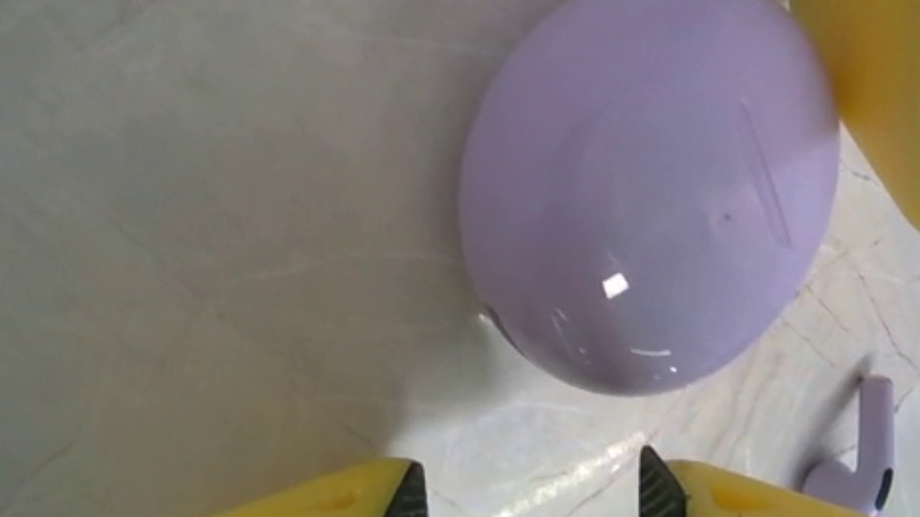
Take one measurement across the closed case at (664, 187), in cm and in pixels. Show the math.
Actual size ≈ 4.1 cm
Edge pixels: (486, 98), (811, 260)
Apparent size = √((811 - 486)² + (260 - 98)²) = 363 px
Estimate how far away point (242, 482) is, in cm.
8.5
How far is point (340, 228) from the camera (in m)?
0.083
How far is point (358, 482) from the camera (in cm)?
8.3
